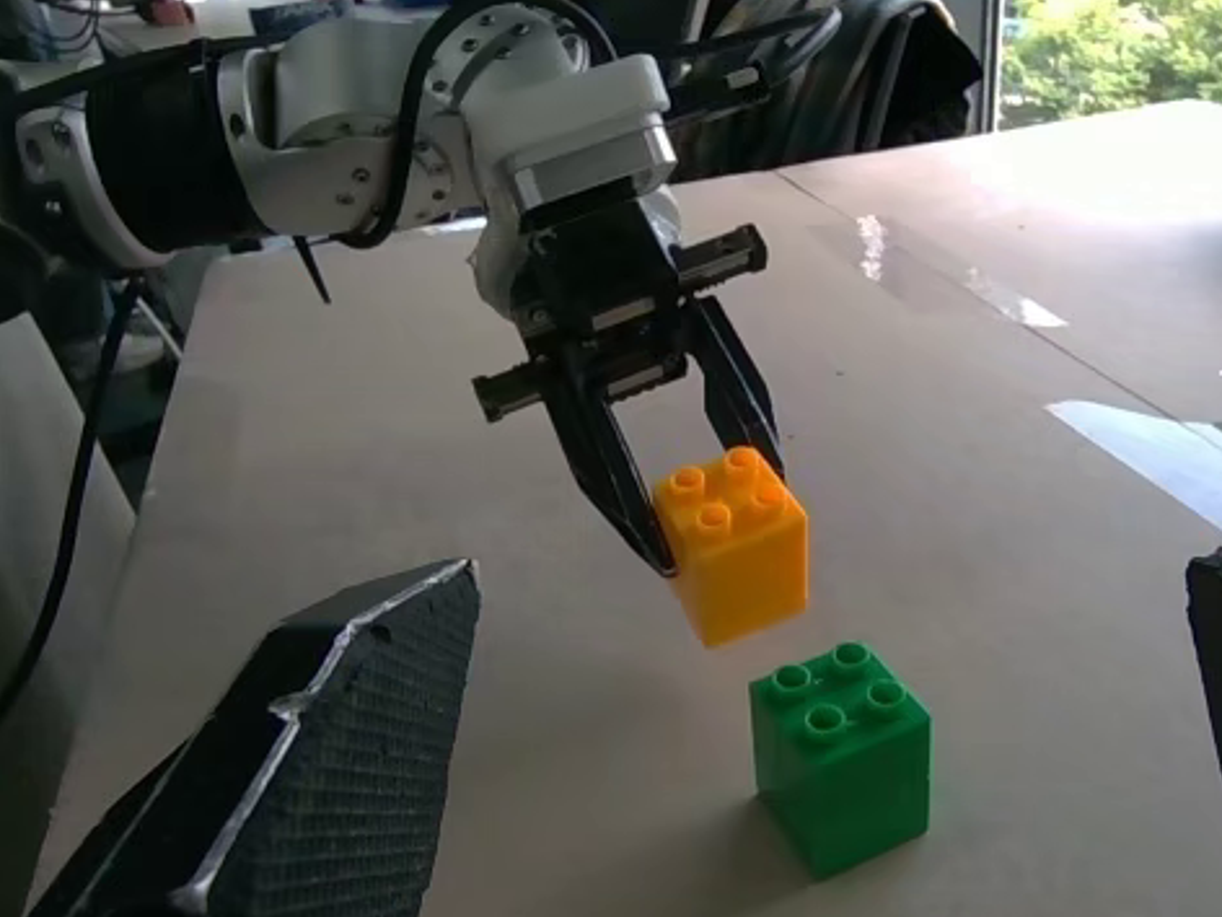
**Moving the green cube at (840, 749) the least distance sideways to touch a side border, which border, left or right, would it touch?**
right

**Hit the green cube at (840, 749) sideways toward the nearest side edge of the frame. Which way is that, left or right?**
right

